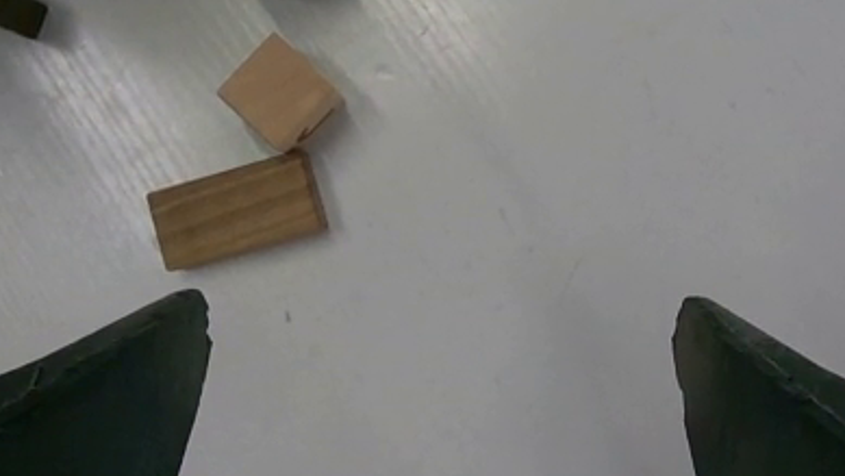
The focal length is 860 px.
Question: In a coordinate system for this image where y increases upward, would the small cube at pixel column 279, row 92 get a higher y value than the tan bar at pixel column 237, row 209?
1. yes
2. no
Answer: 1.

Question: Working up from the photo's lower edge, would the small cube at pixel column 279, row 92 be met later than the tan bar at pixel column 237, row 209?
1. no
2. yes
Answer: 2.

